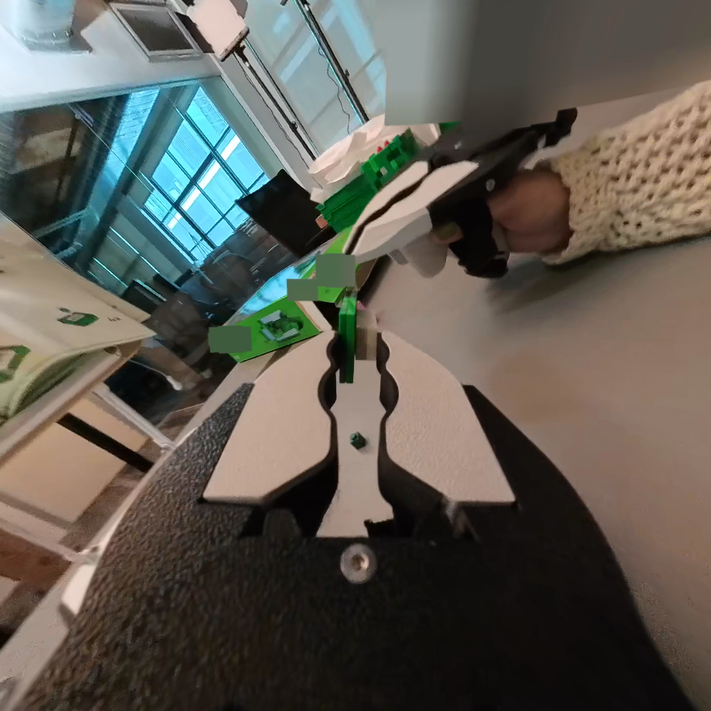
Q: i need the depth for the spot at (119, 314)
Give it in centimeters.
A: Around 39.7cm
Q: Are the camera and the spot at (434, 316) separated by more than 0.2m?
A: Yes
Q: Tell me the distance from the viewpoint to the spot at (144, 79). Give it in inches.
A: Around 108.4in
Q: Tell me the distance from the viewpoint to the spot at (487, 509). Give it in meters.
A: Around 0.062m
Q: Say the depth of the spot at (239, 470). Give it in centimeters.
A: Around 6.8cm
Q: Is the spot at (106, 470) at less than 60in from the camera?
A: No
